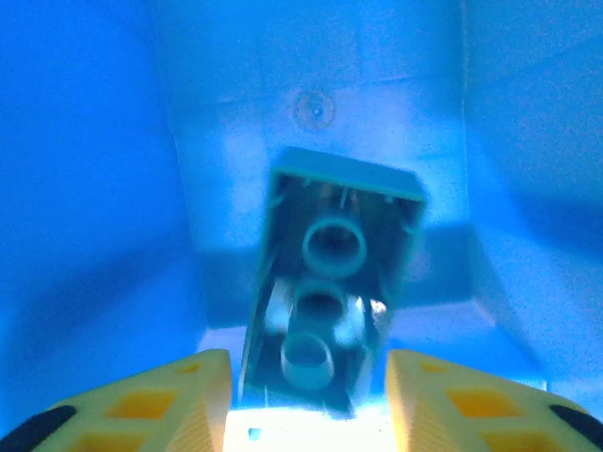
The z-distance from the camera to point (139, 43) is six inches.
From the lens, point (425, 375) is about three inches away.
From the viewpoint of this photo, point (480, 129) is six inches away.
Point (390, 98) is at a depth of six inches.
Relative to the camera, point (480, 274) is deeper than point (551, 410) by four inches.
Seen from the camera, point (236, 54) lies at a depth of six inches.
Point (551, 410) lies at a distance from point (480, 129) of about five inches.
